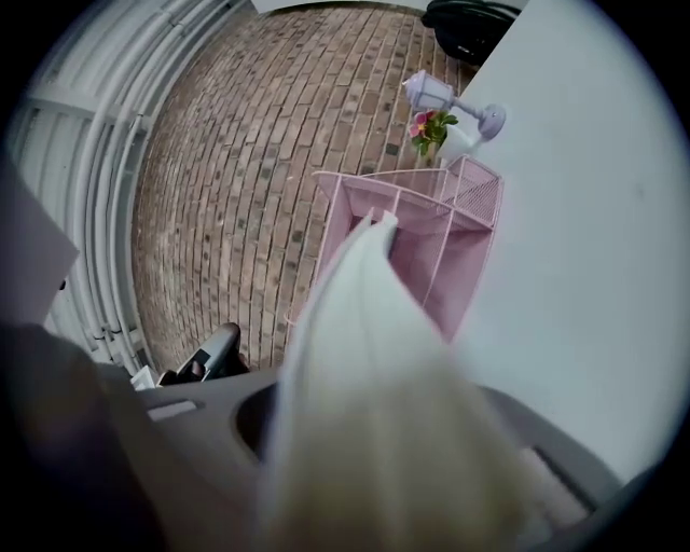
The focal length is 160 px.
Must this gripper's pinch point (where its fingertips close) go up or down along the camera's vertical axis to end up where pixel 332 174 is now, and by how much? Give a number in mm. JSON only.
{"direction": "up", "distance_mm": 186}

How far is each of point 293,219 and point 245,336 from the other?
55.5 centimetres

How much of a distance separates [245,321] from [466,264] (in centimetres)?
77.4

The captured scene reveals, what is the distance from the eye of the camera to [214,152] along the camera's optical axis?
1.604ft

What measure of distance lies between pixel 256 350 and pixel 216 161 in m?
0.853

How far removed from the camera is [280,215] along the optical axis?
0.524 metres

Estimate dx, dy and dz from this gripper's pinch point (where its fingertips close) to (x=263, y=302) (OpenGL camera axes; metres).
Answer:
(-0.308, -0.055, -0.490)

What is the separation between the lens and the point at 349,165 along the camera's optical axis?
1.546 feet

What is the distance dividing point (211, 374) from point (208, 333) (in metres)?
0.783

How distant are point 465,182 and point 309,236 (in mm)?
449

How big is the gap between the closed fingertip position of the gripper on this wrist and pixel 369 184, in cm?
19.9

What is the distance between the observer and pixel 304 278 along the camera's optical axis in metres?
0.561

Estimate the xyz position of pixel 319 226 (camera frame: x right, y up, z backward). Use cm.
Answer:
(-8.0, 15.8, -52.0)

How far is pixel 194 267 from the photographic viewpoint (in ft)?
1.978

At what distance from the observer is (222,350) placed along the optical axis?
168 mm

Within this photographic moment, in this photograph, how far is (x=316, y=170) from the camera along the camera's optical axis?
1.587 feet

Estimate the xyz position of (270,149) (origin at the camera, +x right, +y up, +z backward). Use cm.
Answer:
(-26.9, 45.7, -47.7)

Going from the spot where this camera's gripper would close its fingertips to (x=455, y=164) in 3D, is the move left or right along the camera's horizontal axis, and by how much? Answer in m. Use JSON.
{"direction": "right", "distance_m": 0.185}

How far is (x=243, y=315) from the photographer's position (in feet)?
2.033

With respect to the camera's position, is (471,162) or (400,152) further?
(400,152)

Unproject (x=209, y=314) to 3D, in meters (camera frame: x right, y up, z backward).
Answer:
(-0.647, -0.190, -0.644)

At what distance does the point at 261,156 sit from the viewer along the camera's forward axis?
485mm

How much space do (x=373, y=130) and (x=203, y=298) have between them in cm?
99.0

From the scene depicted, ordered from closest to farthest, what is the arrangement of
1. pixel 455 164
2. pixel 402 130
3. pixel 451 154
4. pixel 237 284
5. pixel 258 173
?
pixel 455 164 < pixel 451 154 < pixel 402 130 < pixel 258 173 < pixel 237 284

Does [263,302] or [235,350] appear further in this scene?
[263,302]

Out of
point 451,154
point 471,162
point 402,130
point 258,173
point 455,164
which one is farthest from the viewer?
point 258,173

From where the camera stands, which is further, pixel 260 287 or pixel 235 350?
pixel 260 287
